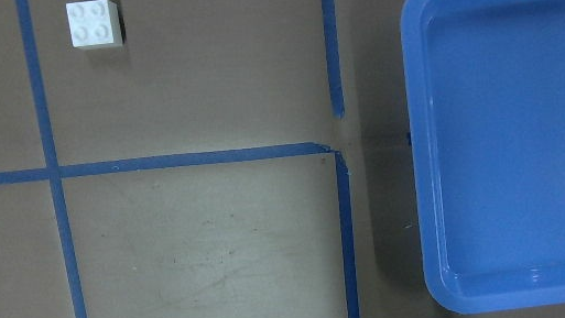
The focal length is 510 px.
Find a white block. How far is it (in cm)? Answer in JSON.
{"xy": [95, 29], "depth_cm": 38.6}
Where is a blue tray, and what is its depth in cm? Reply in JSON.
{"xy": [540, 58], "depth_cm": 40.8}
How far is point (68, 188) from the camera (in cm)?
43.2
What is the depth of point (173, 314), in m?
0.454
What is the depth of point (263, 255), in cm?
44.4
